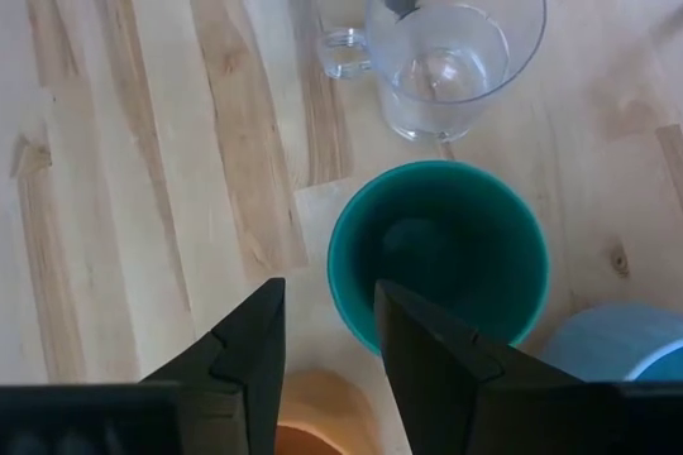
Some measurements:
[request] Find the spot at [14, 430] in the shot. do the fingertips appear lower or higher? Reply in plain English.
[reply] In the shot, the fingertips appear higher than the spot at [14, 430].
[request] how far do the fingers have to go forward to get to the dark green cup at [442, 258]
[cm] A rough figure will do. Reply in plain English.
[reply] The approach depth from the fingertips to the dark green cup at [442, 258] is about 12 cm.
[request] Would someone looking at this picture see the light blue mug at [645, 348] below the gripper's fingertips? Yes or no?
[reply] Yes.
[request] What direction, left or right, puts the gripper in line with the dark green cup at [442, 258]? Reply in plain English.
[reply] Measured against the claw, the dark green cup at [442, 258] lies right.
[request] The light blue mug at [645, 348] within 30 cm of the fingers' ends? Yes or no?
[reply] Yes.
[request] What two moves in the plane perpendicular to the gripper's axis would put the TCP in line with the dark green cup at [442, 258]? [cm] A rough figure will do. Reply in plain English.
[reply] The in-plane displacement from the gripper axis to the dark green cup at [442, 258] amounts to 7 cm to the right and 5 cm down.
